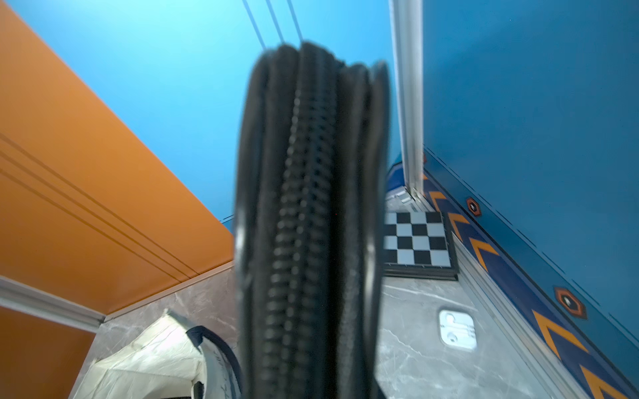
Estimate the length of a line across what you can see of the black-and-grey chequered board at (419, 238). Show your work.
Real size: about 15.2 cm
Endpoints: (419, 212), (420, 274)
Apparent size = sqrt((420 - 419)^2 + (274 - 212)^2) = 62 px
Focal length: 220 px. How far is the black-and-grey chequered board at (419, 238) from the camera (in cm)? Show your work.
Distance = focal length * real size / apparent size = 220 * 15.2 / 62 = 53.9 cm
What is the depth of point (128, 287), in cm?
77.6
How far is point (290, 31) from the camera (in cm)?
42.9
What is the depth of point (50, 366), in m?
0.675
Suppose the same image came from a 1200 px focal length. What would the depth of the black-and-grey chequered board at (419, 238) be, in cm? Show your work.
Distance = focal length * real size / apparent size = 1200 * 15.2 / 62 = 294.2 cm
